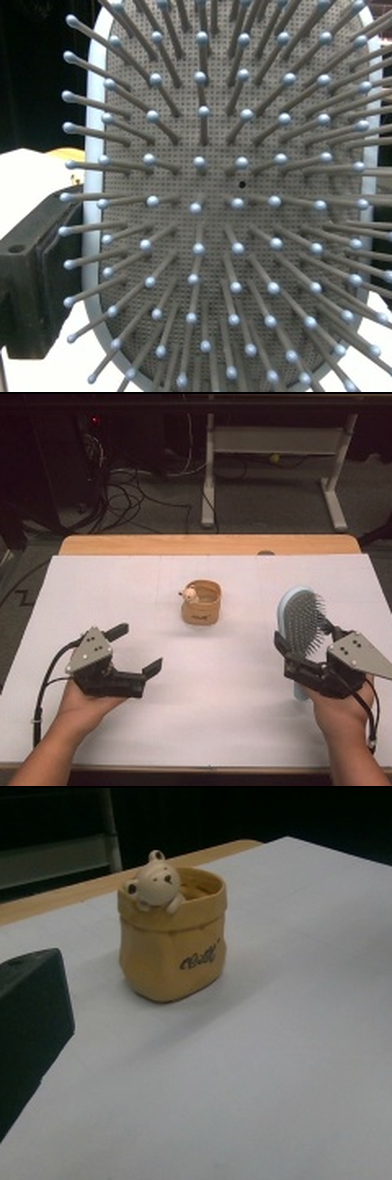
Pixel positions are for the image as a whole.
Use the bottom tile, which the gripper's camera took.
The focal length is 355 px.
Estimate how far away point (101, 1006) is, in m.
0.26
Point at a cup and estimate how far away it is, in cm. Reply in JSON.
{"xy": [172, 942], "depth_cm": 23.5}
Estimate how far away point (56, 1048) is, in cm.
8.0
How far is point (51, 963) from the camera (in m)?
0.08
